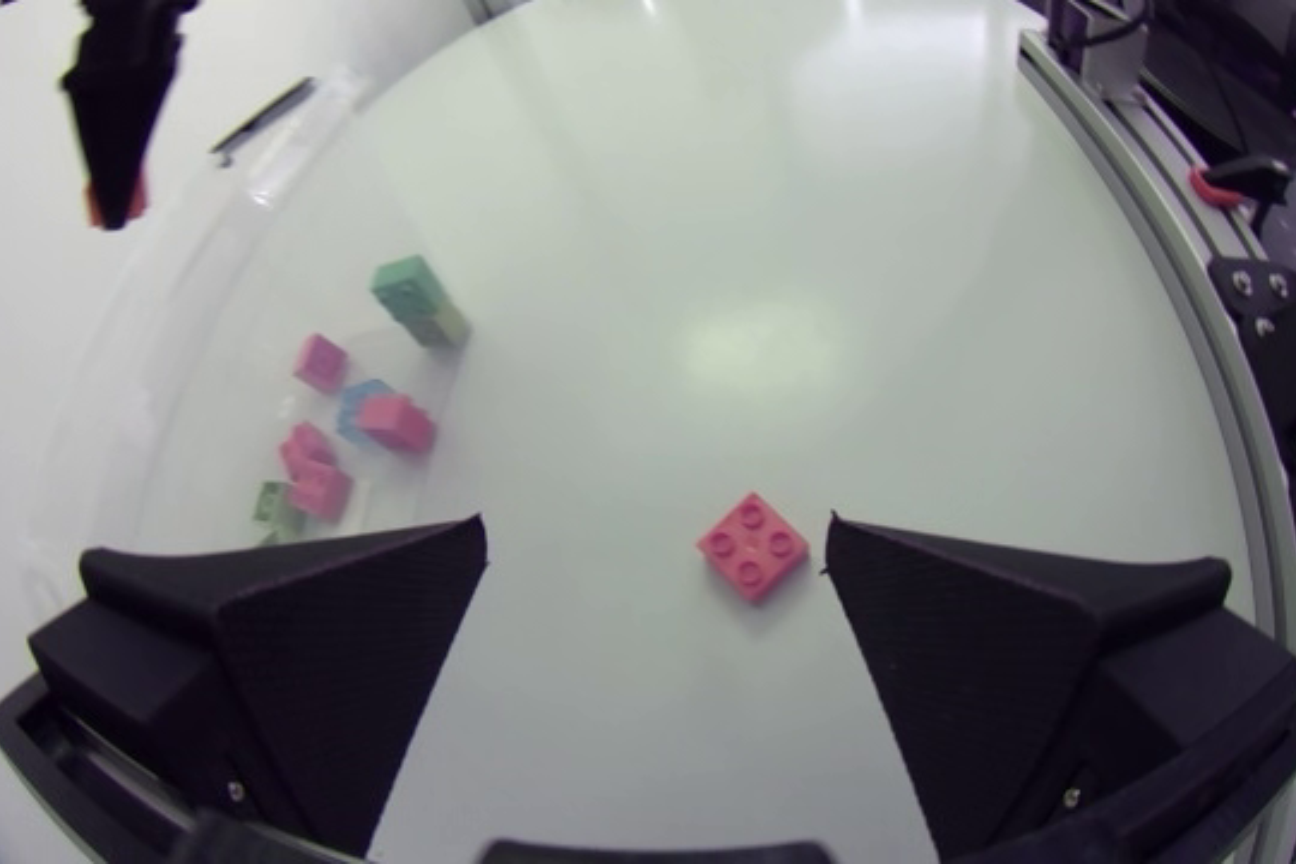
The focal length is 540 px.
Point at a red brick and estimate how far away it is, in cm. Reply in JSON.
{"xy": [754, 546], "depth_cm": 19.9}
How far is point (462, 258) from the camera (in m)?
0.377
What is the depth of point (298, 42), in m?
0.590
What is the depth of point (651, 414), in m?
0.264
